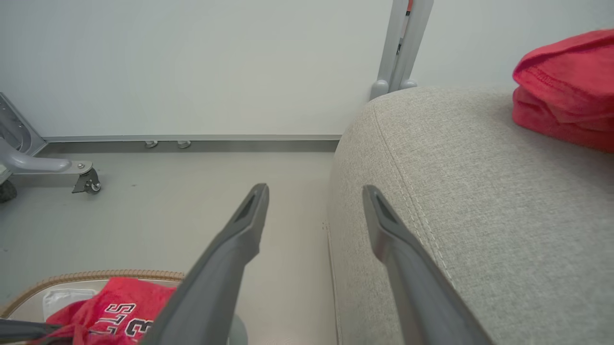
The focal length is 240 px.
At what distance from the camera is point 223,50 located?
20.71 inches

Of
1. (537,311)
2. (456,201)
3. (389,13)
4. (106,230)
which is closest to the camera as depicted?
(537,311)

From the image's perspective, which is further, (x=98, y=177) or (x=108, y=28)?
(x=98, y=177)

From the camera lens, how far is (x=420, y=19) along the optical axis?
485 millimetres

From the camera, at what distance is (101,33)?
1.610 ft

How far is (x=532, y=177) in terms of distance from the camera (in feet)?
0.559

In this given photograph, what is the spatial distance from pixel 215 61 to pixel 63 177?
0.562 m

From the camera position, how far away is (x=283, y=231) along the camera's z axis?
0.578m

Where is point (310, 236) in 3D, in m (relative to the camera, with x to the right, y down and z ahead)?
(0.008, 0.111, 0.568)

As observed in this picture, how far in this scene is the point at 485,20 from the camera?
480 mm

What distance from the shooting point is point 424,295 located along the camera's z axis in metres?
0.061

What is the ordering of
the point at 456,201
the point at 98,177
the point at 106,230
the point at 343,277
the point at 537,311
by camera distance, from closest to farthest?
1. the point at 537,311
2. the point at 456,201
3. the point at 343,277
4. the point at 106,230
5. the point at 98,177

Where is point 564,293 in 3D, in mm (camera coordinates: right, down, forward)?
(141, 56, 119)

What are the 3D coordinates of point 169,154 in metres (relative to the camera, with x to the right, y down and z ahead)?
(-0.457, -0.123, 0.771)

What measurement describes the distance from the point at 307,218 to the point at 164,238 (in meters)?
0.350

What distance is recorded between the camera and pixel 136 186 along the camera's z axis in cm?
67.2

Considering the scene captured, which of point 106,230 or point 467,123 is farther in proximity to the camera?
point 106,230

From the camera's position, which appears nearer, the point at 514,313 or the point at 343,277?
the point at 514,313

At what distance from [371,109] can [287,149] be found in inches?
19.90

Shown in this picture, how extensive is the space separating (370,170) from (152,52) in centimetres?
58.6

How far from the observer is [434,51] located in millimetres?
530

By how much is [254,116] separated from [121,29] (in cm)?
33.8

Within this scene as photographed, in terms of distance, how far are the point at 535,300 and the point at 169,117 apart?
77.9 centimetres
